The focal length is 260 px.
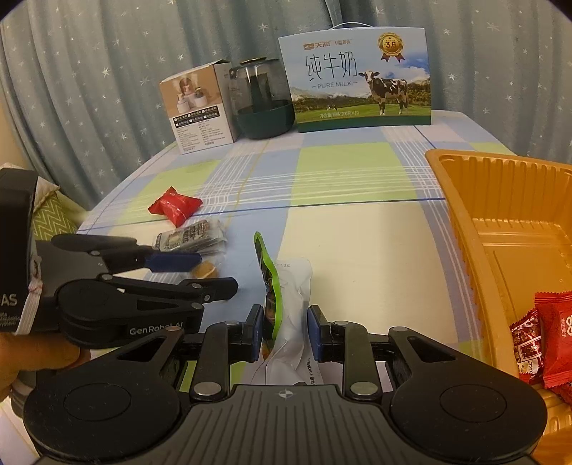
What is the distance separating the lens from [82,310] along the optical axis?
0.103 meters

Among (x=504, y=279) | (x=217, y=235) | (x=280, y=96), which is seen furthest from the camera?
(x=280, y=96)

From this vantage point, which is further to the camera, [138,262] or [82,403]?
[138,262]

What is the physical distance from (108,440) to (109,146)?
1.160 meters

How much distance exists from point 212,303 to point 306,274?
105 millimetres

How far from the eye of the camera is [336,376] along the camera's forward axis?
136mm

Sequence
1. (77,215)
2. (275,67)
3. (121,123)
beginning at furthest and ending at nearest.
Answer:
(77,215) > (121,123) > (275,67)

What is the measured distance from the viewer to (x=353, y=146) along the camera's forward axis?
400 mm

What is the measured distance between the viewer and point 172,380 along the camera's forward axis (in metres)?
0.070

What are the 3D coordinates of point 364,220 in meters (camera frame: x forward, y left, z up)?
(0.260, -0.079, 0.027)

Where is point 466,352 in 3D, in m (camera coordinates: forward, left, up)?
(0.139, -0.121, -0.070)

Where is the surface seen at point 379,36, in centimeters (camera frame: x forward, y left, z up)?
(34.3, -16.6, 37.6)

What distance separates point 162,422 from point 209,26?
81.7cm

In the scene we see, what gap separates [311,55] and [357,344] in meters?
0.492

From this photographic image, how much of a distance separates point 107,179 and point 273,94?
898 millimetres

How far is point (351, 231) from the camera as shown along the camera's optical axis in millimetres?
252

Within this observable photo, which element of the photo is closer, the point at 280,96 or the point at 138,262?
the point at 138,262

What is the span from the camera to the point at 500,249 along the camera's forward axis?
7.46 inches

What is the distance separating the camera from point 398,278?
0.200 m

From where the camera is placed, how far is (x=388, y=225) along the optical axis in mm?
248

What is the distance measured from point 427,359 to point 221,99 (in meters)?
0.554

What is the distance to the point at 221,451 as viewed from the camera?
0.038 metres

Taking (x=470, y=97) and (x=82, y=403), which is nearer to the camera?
(x=82, y=403)
